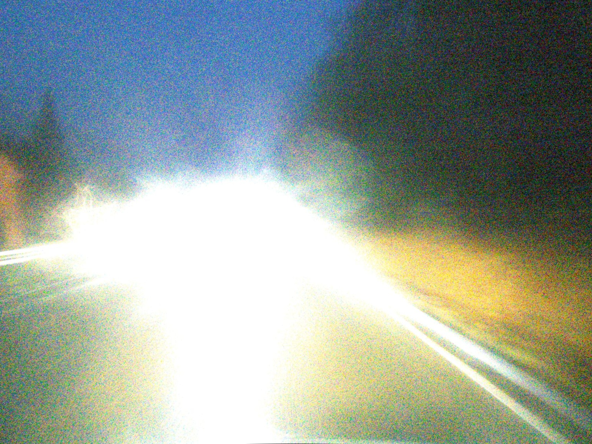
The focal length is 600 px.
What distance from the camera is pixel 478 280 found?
11.8 m

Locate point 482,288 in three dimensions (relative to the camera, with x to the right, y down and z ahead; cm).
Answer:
(343, 116, 1100)

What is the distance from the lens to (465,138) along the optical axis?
74.4 ft

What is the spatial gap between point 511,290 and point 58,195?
1918 inches

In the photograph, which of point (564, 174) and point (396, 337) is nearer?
point (396, 337)

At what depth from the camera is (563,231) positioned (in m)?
11.4

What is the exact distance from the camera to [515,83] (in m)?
18.3

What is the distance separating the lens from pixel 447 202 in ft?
74.5

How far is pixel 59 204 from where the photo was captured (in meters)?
54.0

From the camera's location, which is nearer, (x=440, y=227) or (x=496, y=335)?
(x=496, y=335)

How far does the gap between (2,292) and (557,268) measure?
10.2 meters

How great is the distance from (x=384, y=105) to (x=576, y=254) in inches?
1078

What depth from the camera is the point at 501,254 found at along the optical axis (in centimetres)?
1201

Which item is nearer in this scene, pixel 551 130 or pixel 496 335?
pixel 496 335

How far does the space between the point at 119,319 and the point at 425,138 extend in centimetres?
2013

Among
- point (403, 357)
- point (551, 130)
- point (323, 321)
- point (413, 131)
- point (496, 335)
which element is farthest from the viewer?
point (413, 131)

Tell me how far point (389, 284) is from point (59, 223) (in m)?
45.1

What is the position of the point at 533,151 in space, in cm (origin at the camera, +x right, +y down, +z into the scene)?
(673, -189, 1693)

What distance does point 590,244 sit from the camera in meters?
9.72

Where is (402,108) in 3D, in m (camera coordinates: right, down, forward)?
(4.78, -4.89, 26.98)

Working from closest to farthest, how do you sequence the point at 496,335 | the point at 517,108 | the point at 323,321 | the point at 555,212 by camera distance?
1. the point at 496,335
2. the point at 323,321
3. the point at 555,212
4. the point at 517,108

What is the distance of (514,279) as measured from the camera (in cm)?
1031

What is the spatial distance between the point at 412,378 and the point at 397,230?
17.8 m
